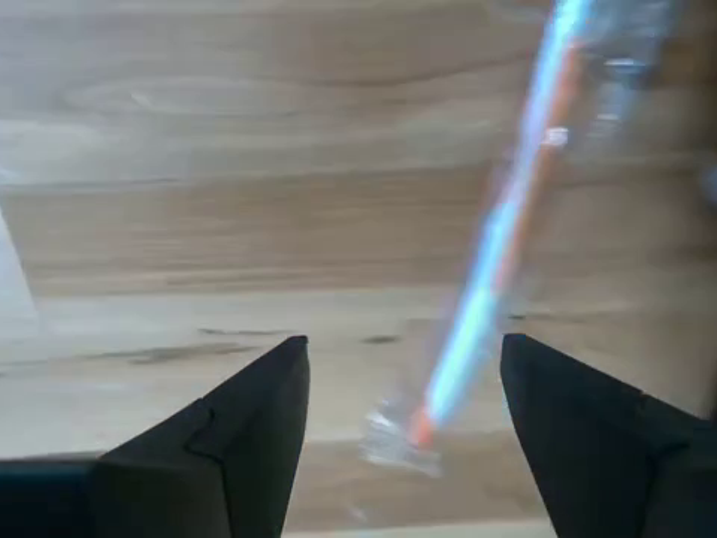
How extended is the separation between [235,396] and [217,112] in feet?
0.243

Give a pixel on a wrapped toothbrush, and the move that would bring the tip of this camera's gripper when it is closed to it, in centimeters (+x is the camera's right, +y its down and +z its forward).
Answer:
(507, 239), offset (2.9, -2.6, 2.4)

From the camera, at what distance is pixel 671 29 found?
0.360 ft

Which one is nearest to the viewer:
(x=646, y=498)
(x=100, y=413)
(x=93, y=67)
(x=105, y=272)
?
(x=646, y=498)

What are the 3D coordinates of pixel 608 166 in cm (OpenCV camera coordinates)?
(6.5, -2.7, 12.4)

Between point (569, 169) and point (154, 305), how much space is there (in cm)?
12.1

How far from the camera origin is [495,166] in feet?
0.408

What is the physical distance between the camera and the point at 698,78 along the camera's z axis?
0.115m

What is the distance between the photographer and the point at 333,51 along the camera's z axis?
11.3 centimetres

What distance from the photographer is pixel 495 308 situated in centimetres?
14.2

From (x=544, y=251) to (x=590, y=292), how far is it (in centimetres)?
2.0

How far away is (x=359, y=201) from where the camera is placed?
0.128 meters

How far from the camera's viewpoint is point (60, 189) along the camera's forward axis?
126mm

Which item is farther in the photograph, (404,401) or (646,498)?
(404,401)

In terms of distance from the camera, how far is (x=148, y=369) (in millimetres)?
150

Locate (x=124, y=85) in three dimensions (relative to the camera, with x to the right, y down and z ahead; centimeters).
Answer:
(-5.6, -4.4, 11.6)

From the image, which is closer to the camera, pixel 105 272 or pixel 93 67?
pixel 93 67

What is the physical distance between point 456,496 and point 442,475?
0.012 meters
